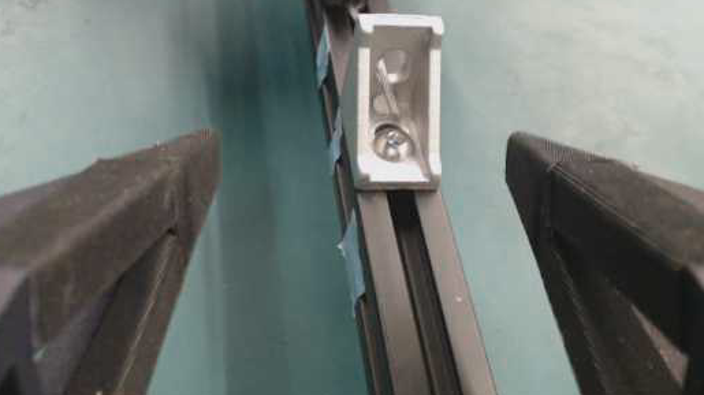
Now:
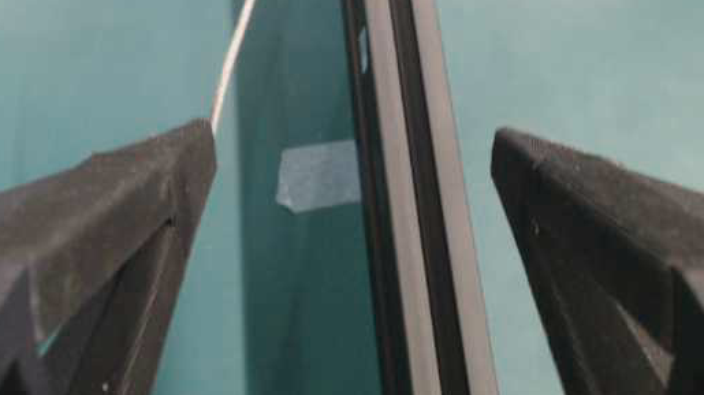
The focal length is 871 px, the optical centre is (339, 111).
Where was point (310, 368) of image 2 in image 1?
out of view
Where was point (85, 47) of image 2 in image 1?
out of view
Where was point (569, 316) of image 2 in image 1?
on the gripper
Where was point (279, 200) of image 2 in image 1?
out of view
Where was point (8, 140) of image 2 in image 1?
out of view
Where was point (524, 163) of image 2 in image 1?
on the gripper
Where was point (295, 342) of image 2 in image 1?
out of view
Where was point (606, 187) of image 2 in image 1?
on the gripper
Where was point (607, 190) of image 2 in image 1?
on the gripper
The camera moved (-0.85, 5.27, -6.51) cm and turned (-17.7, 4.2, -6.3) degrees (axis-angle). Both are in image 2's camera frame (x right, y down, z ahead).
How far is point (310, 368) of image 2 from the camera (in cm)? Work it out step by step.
In image 1: out of view, so can't triangulate
Estimated depth: about 21.0 cm
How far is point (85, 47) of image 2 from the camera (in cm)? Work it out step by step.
In image 1: out of view, so can't triangulate
Estimated depth: about 23.2 cm
